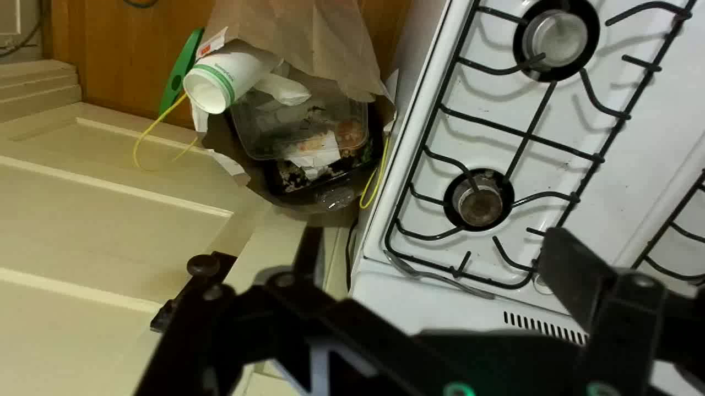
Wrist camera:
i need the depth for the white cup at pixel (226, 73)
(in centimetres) 52.5
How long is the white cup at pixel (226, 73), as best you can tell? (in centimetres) 11.6
